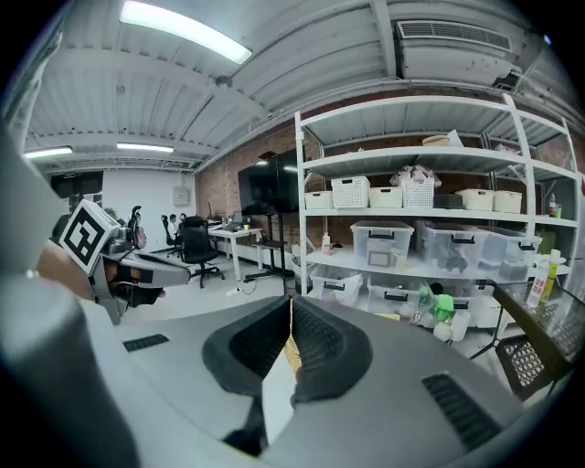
Depth estimate for the surface at column 206, row 196, please. Answer in a sentence.
Answer:
The distance between the lens and the surface at column 206, row 196 is 3.77 metres.
Work out how far the surface at column 357, row 159 is from the camera's viewpoint. Answer in a sentence.
Answer:
The depth of the surface at column 357, row 159 is 0.91 metres.
Based on this photo, what's the distance between the surface at column 357, row 159 and the surface at column 206, row 196? Answer in a sentence.
Answer:
The actual distance between the surface at column 357, row 159 and the surface at column 206, row 196 is close to 4.31 metres.
Is the camera more than 1.4 metres away from the surface at column 252, row 212?
Answer:
yes
depth of the surface at column 207, row 118
Answer in a sentence.
Answer:
The z-distance from the camera to the surface at column 207, row 118 is 1.95 metres.
the depth at the surface at column 286, row 201? Answer in a sentence.
Answer:
From the viewpoint of this photo, the surface at column 286, row 201 is 1.60 metres away.
So how far is the surface at column 286, row 201 from the surface at column 207, row 118? Answer in a sentence.
Answer:
The surface at column 286, row 201 and the surface at column 207, row 118 are 2.46 metres apart.
Depth reading at the surface at column 217, row 177? Answer in a sentence.
Answer:
The surface at column 217, row 177 is at a depth of 3.27 metres.
